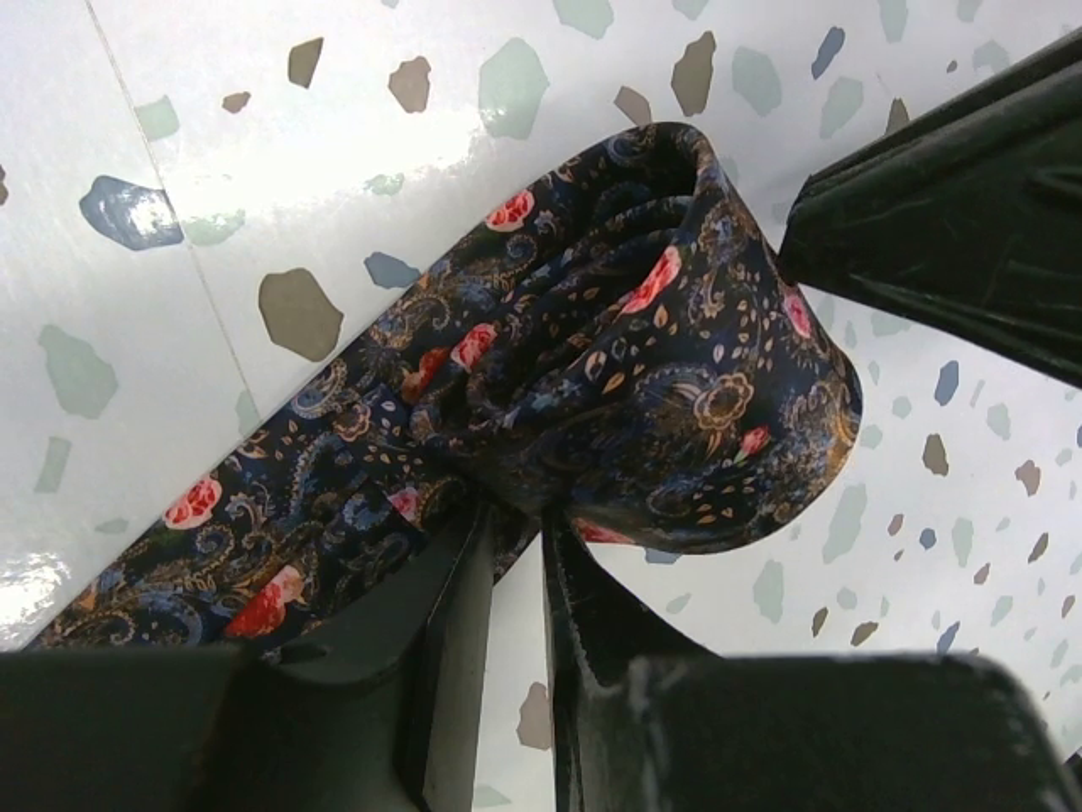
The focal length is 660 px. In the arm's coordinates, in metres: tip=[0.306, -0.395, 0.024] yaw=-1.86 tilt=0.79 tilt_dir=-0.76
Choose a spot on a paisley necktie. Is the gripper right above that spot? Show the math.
Paisley necktie: at (611, 356)
Where the gripper would land: (515, 520)
Gap right in the image ≈ -0.003 m
Gap up in the image ≈ 0.040 m
Image right, in the arm's axes = (cos(yaw), sin(yaw)) = (cos(-1.86), sin(-1.86)) = (-0.285, -0.958)
Image up, in the arm's axes = (-sin(yaw), cos(yaw)) = (0.958, -0.285)
Move = gap right * image right + gap up * image up = -0.003 * (-0.285, -0.958) + 0.040 * (0.958, -0.285) = (0.039, -0.009) m
Goal = tip + move = (0.306, -0.395) + (0.039, -0.009) = (0.345, -0.404) m
Length of the move = sqrt(0.039^2 + (-0.009)^2) = 0.040 m
Lined up (within 0.02 m)? 0.040 >= 0.02, so no
